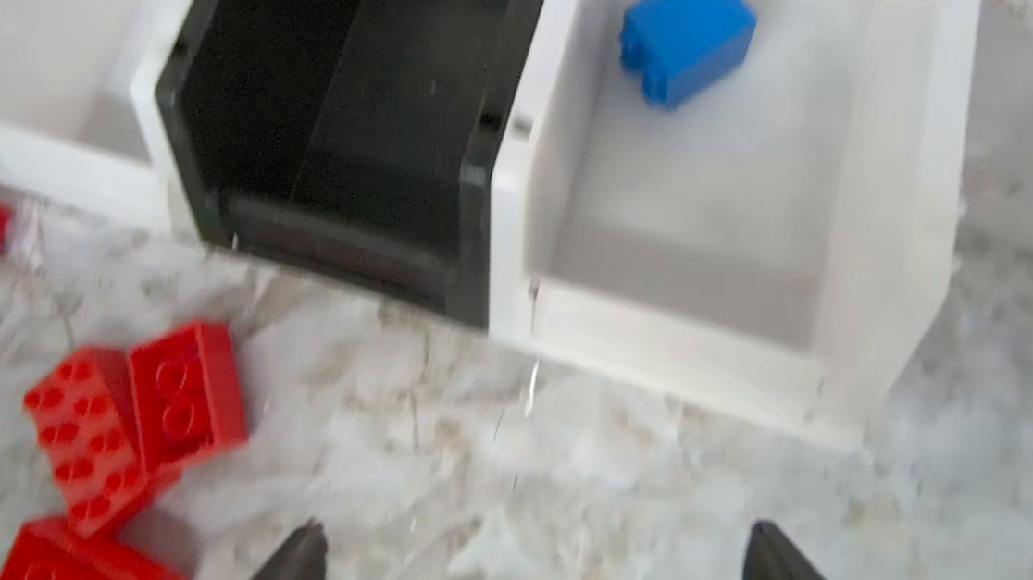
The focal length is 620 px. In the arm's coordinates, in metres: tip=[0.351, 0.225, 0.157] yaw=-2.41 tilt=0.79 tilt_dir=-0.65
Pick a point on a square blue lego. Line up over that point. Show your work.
Square blue lego: pixel (688, 26)
Where the gripper would land: (604, 468)
Error right in the picture ≈ 0.040 m
Error up in the picture ≈ 0.145 m
Picture right, in the arm's axes = (cos(yaw), sin(yaw)) = (cos(-2.41), sin(-2.41)) = (-0.744, -0.668)
Picture up, in the arm's axes = (-sin(yaw), cos(yaw)) = (0.668, -0.744)
Move = error right × picture right + error up × picture up = 0.040 × (-0.744, -0.668) + 0.145 × (0.668, -0.744) = (0.067, -0.135) m
Goal = tip + move = (0.351, 0.225) + (0.067, -0.135) = (0.418, 0.090) m
Distance to move = √(0.067² + (-0.135)²) = 0.151 m
Lined up already (within 0.02 m)? 0.151 ≥ 0.02, so no
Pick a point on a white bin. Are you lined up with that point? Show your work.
White bin: pixel (725, 241)
Where the gripper would land: (604, 468)
Error right in the picture ≈ 0.050 m
Error up in the picture ≈ 0.076 m
Picture right, in the arm's axes = (cos(yaw), sin(yaw)) = (cos(-2.41), sin(-2.41)) = (-0.744, -0.668)
Picture up, in the arm's axes = (-sin(yaw), cos(yaw)) = (0.668, -0.744)
Move = error right × picture right + error up × picture up = 0.050 × (-0.744, -0.668) + 0.076 × (0.668, -0.744) = (0.014, -0.090) m
Goal = tip + move = (0.351, 0.225) + (0.014, -0.090) = (0.365, 0.135) m
Distance to move = √(0.014² + (-0.090)²) = 0.091 m
Lined up (within 0.02 m)? 0.091 ≥ 0.02, so no
